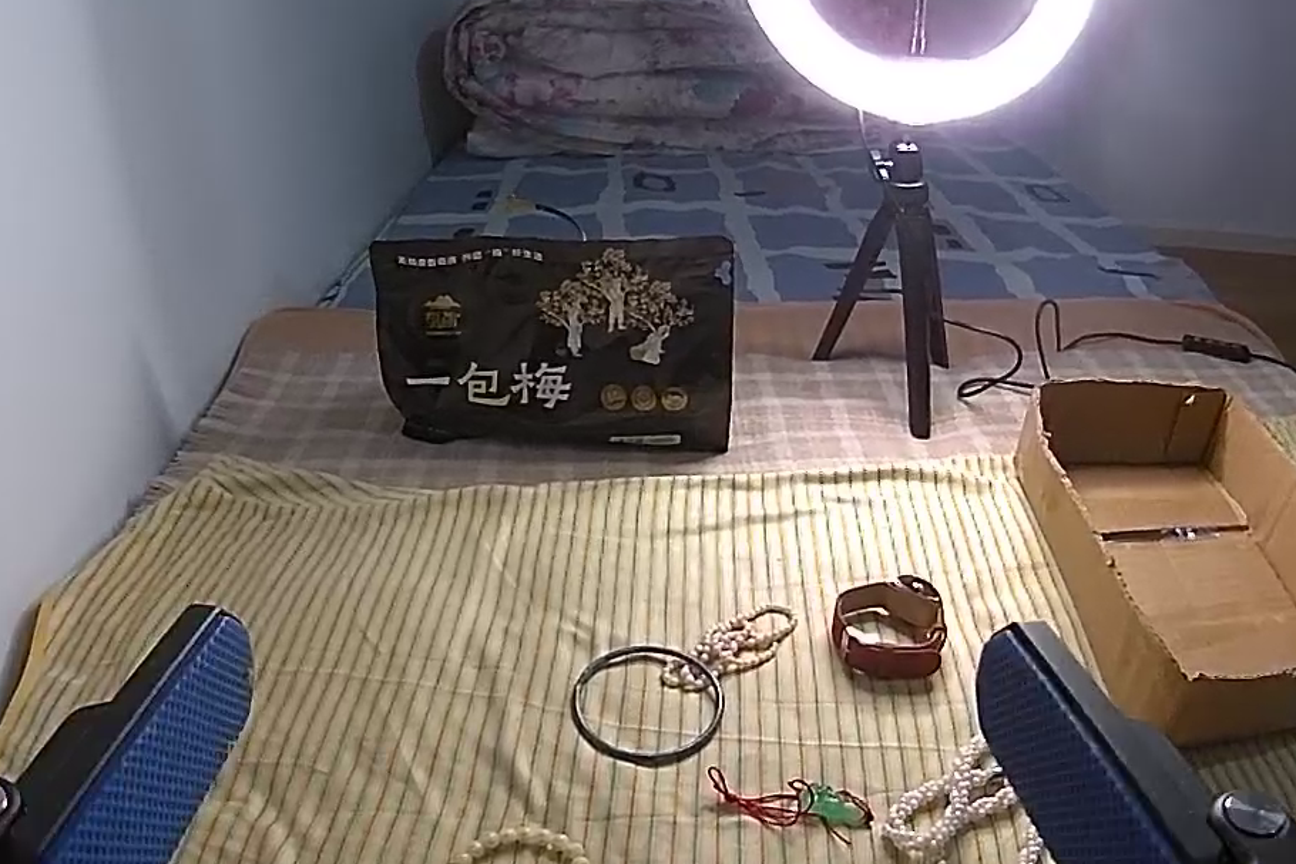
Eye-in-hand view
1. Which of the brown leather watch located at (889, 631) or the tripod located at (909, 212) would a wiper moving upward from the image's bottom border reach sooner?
the brown leather watch
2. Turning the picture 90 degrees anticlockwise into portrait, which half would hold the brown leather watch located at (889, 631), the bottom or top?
top
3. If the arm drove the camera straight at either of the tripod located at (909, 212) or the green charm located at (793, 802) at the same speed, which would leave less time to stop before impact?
the green charm
